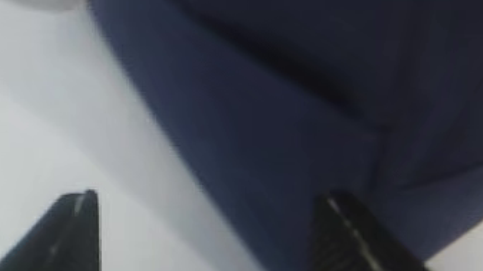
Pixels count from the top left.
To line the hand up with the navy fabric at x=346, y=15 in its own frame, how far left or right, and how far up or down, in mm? 31 mm right, then 26 mm up
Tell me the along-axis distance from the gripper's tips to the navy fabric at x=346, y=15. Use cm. approx. 4.5 cm
